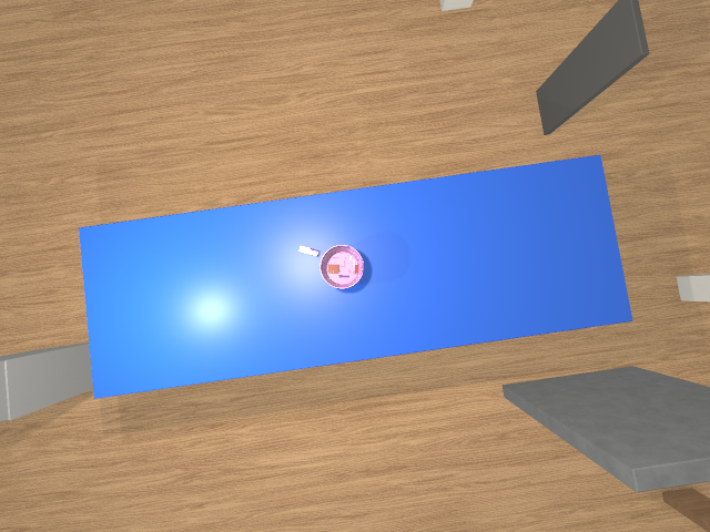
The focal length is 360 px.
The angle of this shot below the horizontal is 86°.
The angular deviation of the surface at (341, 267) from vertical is 90°.
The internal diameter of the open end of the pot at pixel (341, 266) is 5.4 in.
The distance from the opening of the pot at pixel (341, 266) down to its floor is 3.1 in.
